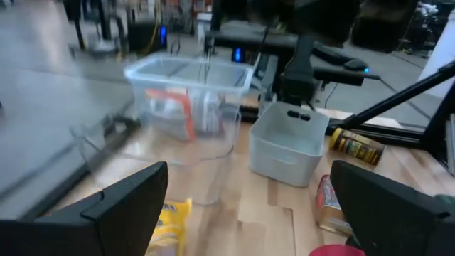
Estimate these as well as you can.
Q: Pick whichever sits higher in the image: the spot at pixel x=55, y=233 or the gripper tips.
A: the gripper tips
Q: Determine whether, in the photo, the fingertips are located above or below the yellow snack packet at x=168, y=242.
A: above
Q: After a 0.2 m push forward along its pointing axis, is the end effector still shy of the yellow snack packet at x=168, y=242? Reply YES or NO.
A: NO
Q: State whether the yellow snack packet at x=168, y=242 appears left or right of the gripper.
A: left
